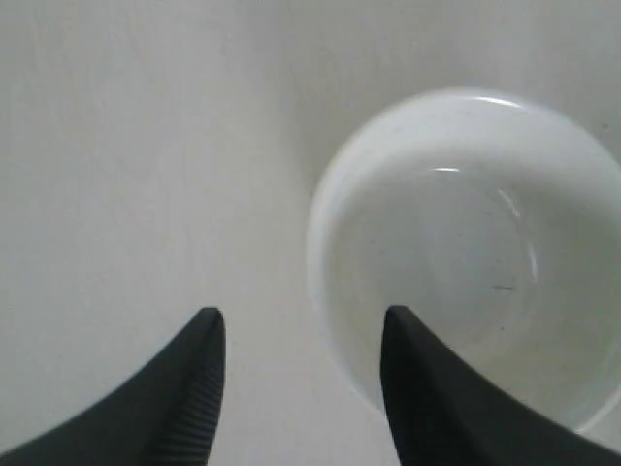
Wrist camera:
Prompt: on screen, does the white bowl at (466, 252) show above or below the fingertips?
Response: above

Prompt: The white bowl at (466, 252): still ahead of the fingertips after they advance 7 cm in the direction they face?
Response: yes

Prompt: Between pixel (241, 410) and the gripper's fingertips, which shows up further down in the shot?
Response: pixel (241, 410)

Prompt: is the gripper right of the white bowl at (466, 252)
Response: no

